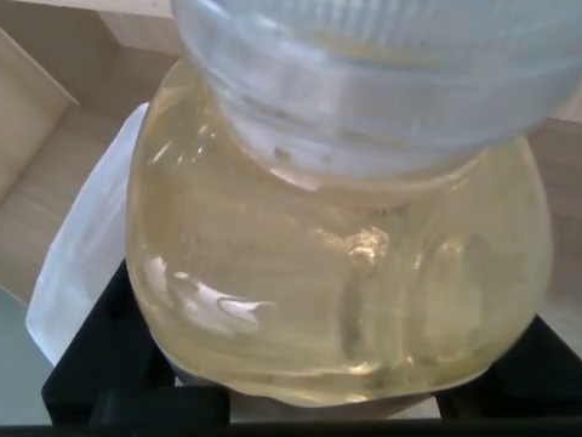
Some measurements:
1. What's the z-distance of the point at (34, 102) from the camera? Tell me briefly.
The z-distance from the camera to the point at (34, 102) is 642mm.
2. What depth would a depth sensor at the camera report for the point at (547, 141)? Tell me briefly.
Looking through the camera, the point at (547, 141) is about 482mm away.
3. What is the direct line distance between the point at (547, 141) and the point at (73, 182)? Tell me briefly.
The vector from the point at (547, 141) to the point at (73, 182) has a length of 677mm.
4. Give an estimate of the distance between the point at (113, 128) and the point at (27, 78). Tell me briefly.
Measured in 3D, the distance from the point at (113, 128) to the point at (27, 78) is 155mm.
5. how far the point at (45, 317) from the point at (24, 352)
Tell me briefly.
Going straight from the point at (45, 317) to the point at (24, 352) covers 1162mm.
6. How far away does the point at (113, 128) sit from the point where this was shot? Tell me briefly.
Seen from the camera, the point at (113, 128) lies at a depth of 675mm.
